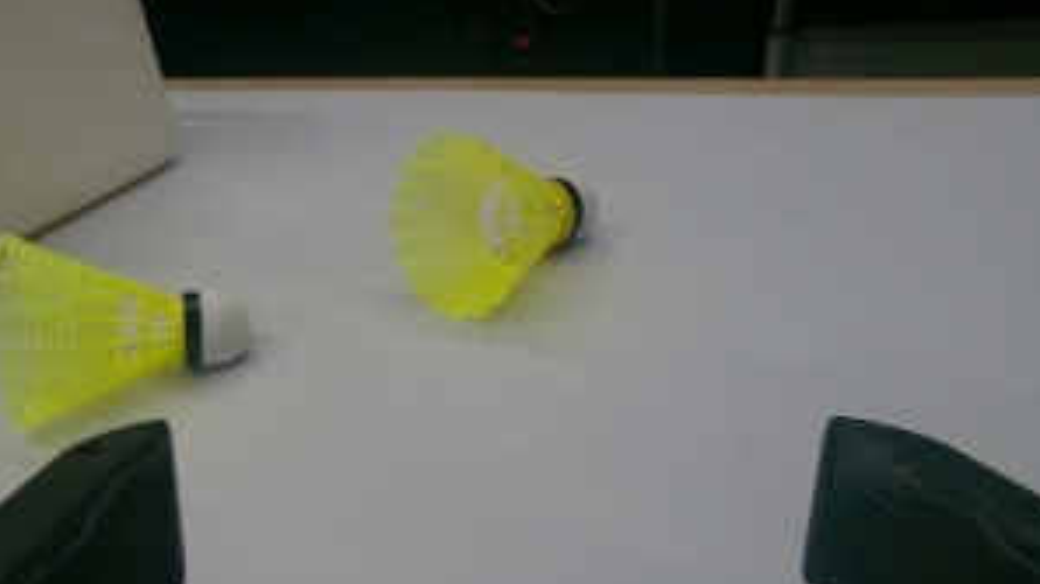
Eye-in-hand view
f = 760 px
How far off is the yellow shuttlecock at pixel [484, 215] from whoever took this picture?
The depth is 11.8 inches.
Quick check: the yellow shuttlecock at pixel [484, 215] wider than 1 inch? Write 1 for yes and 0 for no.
1
